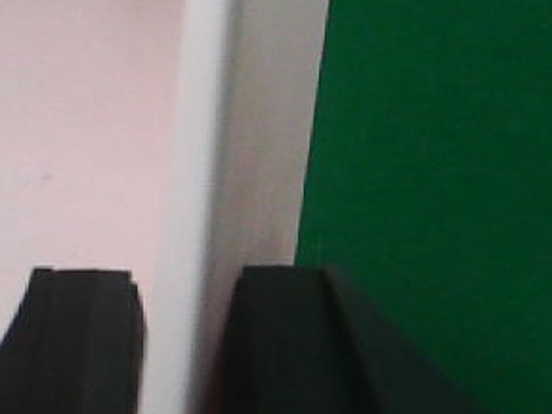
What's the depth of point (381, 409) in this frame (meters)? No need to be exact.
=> 0.08 meters.
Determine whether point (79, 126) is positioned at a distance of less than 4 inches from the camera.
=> No.
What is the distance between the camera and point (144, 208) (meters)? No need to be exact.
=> 0.20 meters.
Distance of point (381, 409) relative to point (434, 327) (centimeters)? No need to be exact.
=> 38 centimeters.
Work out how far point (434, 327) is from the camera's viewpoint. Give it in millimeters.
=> 452 millimeters.
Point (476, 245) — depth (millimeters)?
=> 472 millimeters.
